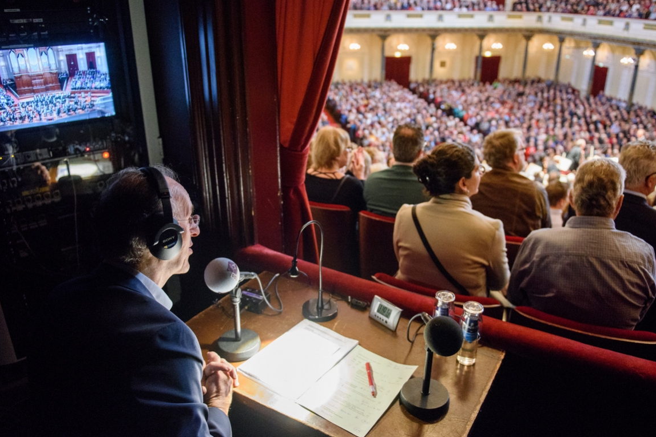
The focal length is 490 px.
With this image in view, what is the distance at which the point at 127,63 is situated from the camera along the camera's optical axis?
2.42 metres

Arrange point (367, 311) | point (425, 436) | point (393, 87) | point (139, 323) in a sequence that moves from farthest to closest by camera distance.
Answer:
1. point (393, 87)
2. point (367, 311)
3. point (425, 436)
4. point (139, 323)

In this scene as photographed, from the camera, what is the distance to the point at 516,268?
2033 millimetres

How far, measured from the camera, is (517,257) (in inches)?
79.8

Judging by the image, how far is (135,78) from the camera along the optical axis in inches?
96.8

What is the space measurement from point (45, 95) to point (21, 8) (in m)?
0.37

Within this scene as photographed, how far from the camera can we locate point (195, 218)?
147 centimetres

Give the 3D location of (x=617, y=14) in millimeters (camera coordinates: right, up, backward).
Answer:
(9065, 6391, -14889)

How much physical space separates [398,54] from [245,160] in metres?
19.3

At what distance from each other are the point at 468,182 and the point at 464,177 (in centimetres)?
6

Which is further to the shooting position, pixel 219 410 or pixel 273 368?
pixel 273 368

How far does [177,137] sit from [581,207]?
1933 millimetres

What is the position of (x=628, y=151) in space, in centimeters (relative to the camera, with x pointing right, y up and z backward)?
(150, 34, -240)

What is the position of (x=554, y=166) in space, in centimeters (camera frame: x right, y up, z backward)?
(370, 85, -785)

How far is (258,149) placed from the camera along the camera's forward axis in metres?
2.43

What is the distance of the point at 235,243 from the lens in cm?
251

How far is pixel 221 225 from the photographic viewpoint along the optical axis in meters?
2.52

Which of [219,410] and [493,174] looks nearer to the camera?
[219,410]

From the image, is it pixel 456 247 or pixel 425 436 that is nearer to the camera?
pixel 425 436

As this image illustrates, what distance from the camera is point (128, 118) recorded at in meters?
2.50

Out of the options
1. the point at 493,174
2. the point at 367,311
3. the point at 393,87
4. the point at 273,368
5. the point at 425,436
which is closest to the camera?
the point at 425,436

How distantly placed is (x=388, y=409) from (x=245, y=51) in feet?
5.32

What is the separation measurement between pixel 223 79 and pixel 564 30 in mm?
18833
